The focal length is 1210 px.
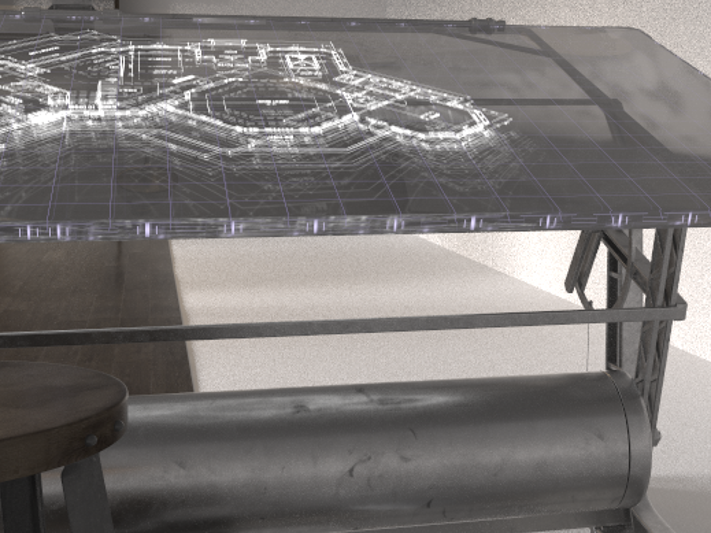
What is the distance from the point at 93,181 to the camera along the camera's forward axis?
56.2 inches

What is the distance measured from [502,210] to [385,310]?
3.33m

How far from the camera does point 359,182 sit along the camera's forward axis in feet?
4.81

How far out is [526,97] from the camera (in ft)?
5.99

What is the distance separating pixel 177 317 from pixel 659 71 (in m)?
2.88

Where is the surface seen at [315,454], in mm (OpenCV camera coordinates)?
(-50, 243, 1615)

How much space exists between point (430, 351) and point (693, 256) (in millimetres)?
883

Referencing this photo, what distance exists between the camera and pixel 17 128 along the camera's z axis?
1582 millimetres

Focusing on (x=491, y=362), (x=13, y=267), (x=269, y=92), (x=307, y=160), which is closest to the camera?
(x=307, y=160)

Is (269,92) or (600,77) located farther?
(600,77)

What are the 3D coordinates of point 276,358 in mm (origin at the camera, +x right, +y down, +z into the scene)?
(-242, 280, 3818)

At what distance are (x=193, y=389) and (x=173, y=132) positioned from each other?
6.12 feet

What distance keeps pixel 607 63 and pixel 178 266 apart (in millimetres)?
4389

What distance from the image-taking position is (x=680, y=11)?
376 centimetres

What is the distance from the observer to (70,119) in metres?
1.62

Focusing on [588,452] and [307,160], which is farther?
[588,452]

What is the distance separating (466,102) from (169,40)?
536mm

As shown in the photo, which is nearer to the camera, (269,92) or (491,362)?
(269,92)

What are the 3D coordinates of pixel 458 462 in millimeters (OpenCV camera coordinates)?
(138, 261, 1644)

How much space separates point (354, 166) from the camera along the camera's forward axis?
1.52m

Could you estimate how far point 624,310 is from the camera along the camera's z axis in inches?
65.4

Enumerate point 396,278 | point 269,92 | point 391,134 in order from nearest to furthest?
point 391,134 → point 269,92 → point 396,278

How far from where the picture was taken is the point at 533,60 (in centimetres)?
203
